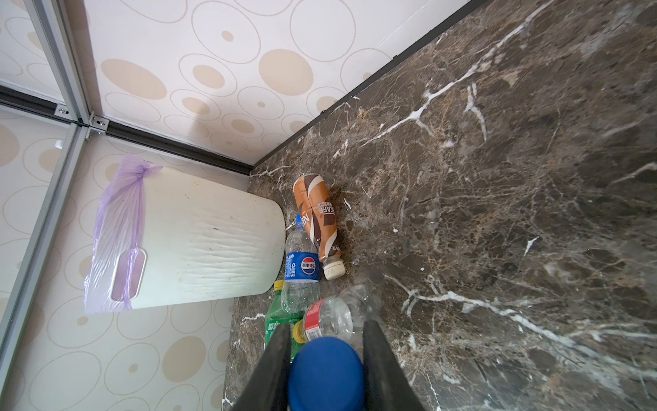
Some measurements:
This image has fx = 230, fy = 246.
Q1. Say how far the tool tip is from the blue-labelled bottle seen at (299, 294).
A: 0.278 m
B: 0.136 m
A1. A

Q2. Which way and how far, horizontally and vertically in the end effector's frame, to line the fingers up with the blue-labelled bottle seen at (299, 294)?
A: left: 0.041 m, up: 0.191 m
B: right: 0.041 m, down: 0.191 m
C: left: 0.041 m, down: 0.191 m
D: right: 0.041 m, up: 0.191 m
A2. C

